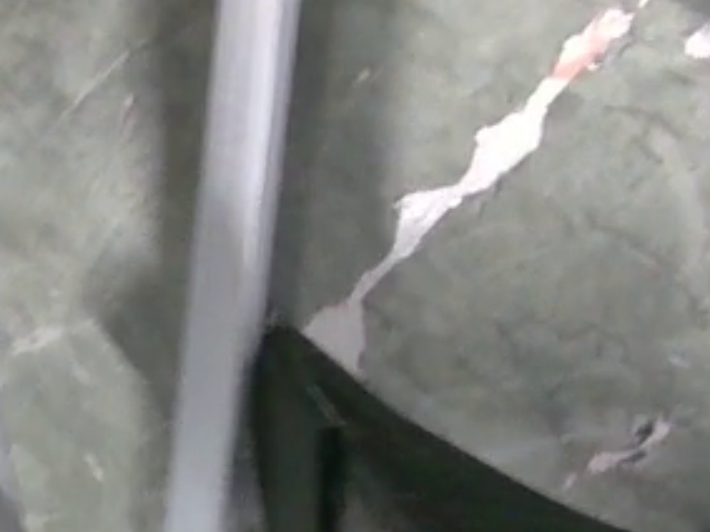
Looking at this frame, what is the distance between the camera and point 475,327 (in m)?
0.144

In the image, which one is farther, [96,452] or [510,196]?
[96,452]

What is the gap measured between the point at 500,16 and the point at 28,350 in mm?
90

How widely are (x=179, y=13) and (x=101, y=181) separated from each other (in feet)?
0.093

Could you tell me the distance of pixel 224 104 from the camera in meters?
0.139

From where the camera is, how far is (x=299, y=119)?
0.488 feet

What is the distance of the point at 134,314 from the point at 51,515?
0.039 metres

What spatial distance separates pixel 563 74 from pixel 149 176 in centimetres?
6.0

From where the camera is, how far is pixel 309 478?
0.110m

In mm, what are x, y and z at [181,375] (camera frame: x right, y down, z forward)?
(-24, 15, 151)

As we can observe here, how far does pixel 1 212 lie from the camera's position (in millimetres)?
171

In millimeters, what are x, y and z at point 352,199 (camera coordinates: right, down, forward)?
(-1, -9, 148)

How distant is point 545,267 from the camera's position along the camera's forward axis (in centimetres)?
14.0

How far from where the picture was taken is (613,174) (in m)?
0.135

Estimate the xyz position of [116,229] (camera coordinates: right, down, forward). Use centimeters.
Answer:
(-3.6, -0.5, 16.3)

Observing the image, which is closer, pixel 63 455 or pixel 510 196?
pixel 510 196

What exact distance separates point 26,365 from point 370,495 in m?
0.101

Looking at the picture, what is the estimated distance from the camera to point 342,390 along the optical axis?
0.117 metres

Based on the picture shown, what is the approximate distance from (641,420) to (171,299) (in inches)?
2.56

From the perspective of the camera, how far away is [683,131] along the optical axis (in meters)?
0.132

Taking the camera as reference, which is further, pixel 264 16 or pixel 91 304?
pixel 91 304
